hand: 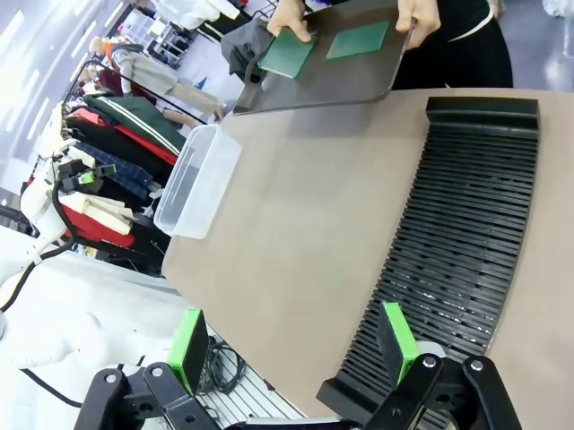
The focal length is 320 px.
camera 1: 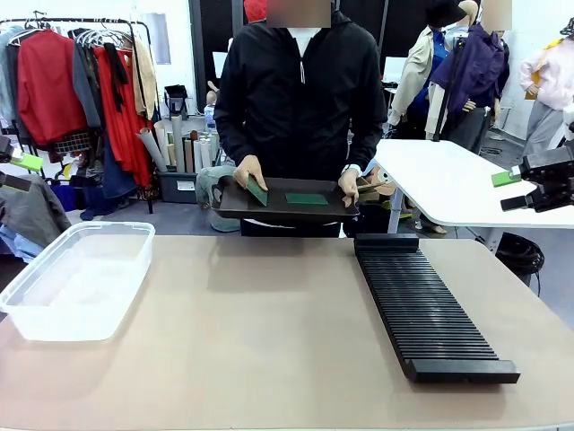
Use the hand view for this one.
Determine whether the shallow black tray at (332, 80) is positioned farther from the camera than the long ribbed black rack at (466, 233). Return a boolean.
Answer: true
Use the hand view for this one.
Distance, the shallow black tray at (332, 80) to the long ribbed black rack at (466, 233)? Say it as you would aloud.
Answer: thirty-five centimetres
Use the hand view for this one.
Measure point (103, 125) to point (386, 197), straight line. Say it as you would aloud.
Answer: one hundred seventy-one centimetres
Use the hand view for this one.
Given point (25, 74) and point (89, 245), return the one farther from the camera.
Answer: point (25, 74)
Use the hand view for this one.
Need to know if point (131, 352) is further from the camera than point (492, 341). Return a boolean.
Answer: true
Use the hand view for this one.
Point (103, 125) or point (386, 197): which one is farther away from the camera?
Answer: point (103, 125)
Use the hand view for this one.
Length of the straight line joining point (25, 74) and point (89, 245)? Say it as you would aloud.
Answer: three hundred eighty-four centimetres
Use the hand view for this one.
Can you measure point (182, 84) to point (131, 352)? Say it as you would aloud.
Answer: two hundred ninety-five centimetres
